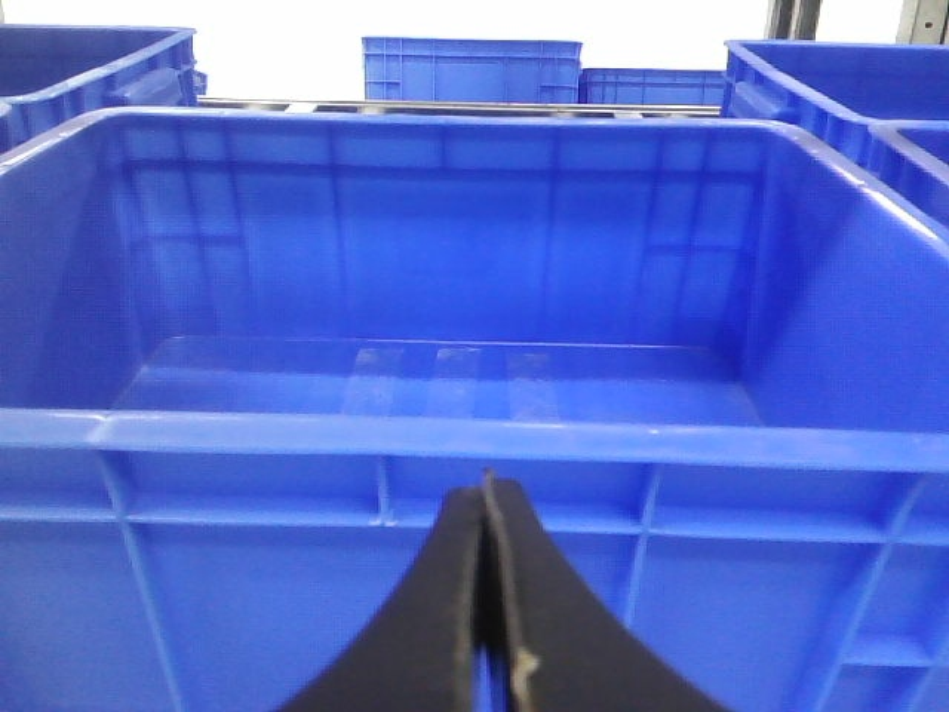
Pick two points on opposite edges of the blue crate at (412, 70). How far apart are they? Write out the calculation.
Physical size: about 42.1 cm
Opposite edges: (364, 68), (578, 72)
Size in pixels = sqrt((578 - 364)^2 + (72 - 68)^2) = 214 px
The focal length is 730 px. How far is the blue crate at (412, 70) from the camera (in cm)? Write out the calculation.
Distance from the camera = focal length * physical size / size in pixels = 730 * 42.1 / 214 = 143.6 cm
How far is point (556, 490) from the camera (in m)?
0.189
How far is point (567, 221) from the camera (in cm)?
47.3
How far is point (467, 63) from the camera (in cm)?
144.1
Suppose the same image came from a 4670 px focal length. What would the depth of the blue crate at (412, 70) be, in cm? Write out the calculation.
Distance from the camera = focal length * physical size / size in pixels = 4670 * 42.1 / 214 = 918.7 cm
